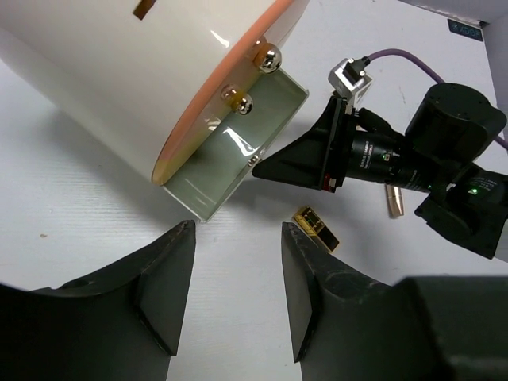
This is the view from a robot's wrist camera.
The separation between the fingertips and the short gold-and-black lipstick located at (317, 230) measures 31.5 cm.
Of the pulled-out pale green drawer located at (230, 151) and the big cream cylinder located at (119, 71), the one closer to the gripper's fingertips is the big cream cylinder.
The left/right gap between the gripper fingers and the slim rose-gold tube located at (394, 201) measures 24.7 cm to the right.
